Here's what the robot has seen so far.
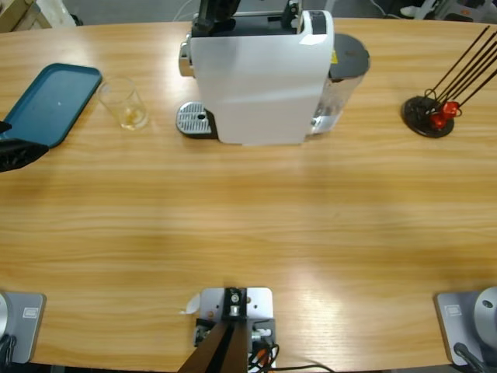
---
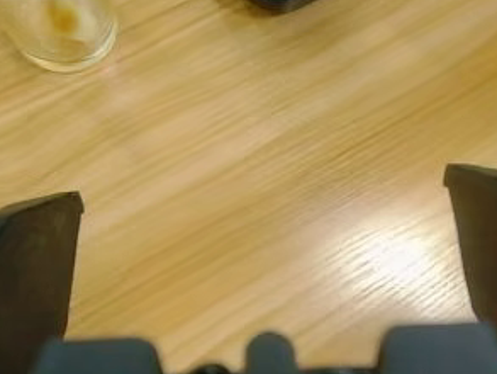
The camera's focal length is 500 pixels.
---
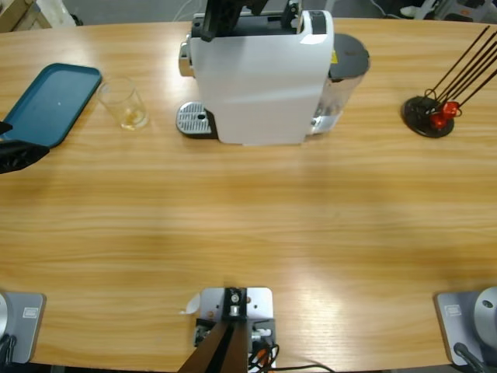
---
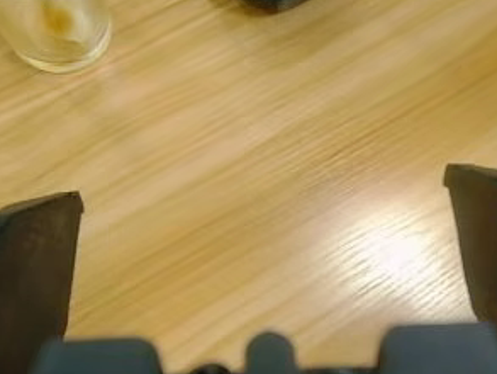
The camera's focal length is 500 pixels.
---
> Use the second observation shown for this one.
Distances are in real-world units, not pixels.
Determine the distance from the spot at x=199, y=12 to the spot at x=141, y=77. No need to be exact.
6 cm
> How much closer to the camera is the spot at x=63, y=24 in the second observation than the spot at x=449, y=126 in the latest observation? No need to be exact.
7 cm
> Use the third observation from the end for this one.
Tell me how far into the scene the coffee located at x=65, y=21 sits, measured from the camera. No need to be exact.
28 cm
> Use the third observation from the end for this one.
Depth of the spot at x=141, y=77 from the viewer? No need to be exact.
33 cm
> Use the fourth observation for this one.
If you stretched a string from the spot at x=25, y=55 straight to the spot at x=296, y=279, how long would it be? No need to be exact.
21 cm
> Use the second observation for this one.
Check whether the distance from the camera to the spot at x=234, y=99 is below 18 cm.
no
